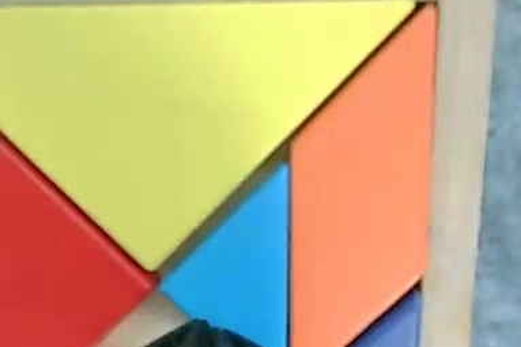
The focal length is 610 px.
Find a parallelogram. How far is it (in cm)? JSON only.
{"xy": [362, 185], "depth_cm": 11.5}
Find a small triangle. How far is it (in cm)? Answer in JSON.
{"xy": [242, 268], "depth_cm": 11.8}
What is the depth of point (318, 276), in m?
0.118
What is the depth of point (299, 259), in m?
0.118
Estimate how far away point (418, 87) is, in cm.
11.1
